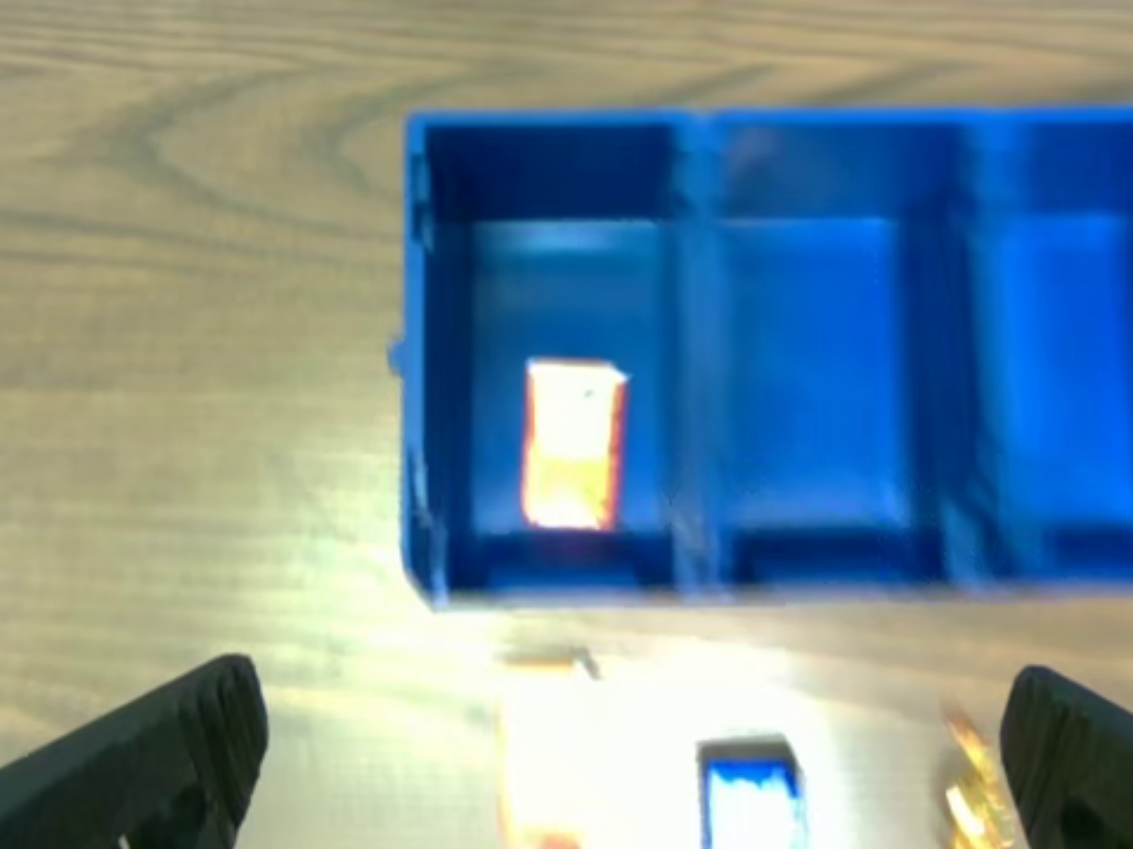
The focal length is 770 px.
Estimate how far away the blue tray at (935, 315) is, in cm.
27.2
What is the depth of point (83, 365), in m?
0.326
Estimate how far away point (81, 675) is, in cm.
31.2
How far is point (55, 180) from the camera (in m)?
0.334
